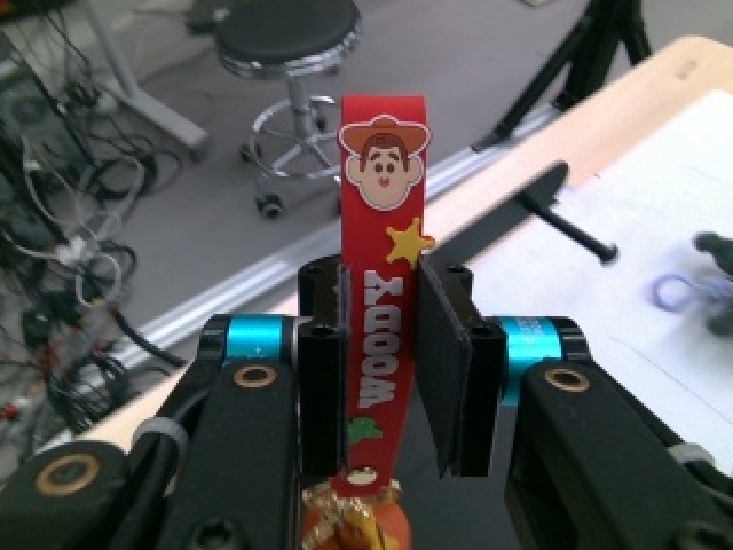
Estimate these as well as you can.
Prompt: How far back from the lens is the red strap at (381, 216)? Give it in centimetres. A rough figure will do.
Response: 9cm

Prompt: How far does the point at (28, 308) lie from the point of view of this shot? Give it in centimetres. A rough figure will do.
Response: 117cm

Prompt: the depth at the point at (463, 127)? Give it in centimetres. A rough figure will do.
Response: 153cm

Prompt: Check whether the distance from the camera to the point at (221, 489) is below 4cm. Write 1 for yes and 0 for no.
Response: 0

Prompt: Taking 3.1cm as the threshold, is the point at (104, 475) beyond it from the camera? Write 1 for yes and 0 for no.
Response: 1

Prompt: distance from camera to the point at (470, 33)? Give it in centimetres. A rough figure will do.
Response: 182cm

